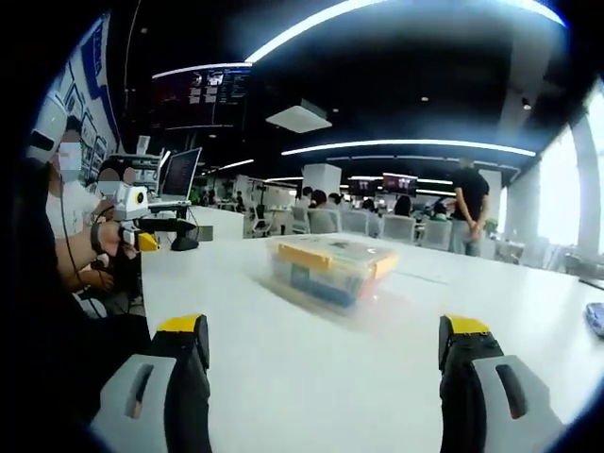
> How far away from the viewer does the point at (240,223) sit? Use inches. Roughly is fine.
It's 85 in away.
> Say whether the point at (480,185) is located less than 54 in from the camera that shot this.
No
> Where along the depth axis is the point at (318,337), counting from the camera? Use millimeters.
234 mm from the camera.
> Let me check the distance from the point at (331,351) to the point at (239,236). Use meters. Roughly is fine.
~2.18 m
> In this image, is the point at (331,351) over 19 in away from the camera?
No
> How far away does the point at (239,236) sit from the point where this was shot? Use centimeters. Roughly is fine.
That's 216 cm.
